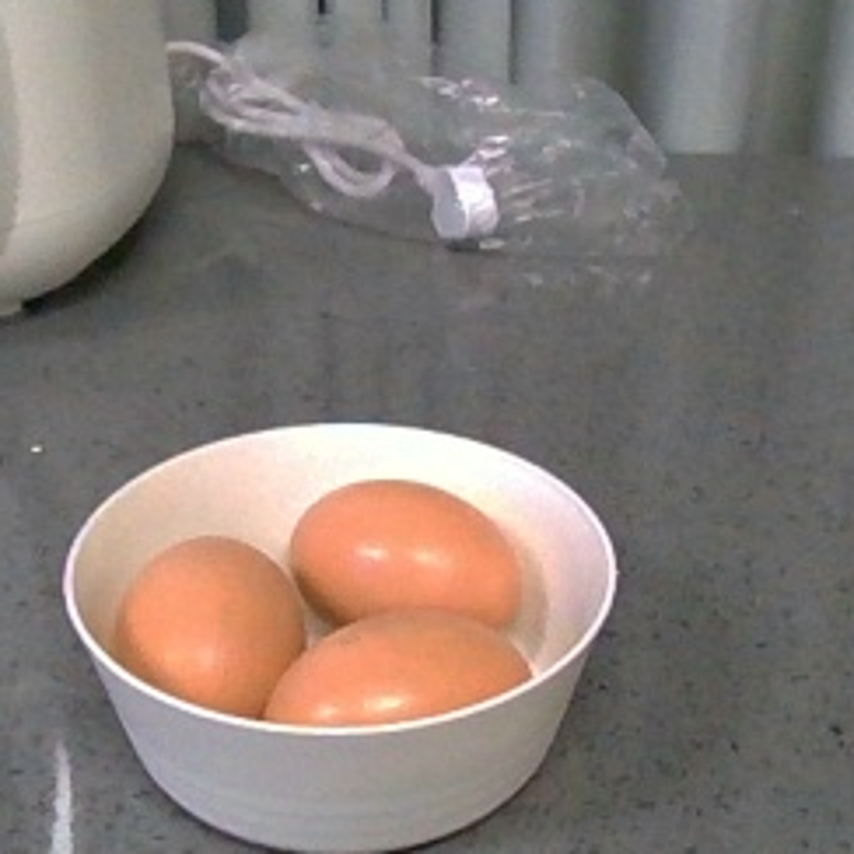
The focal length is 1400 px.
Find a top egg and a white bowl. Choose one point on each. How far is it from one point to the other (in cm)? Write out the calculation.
Top egg: at (383, 547), depth ≈ 32.1 cm
White bowl: at (274, 785), depth ≈ 26.8 cm
Difference across the image ≈ 4.9 cm
Depth difference = 32.1 - 26.8 = 5.3 cm
Straight-line distance = sqrt(difference across the image^2 + depth difference^2) = sqrt(4.9^2 + 5.3^2) = 7.2 cm
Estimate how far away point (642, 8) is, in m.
0.714
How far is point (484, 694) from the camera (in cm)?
27.4
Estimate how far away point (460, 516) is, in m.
0.328
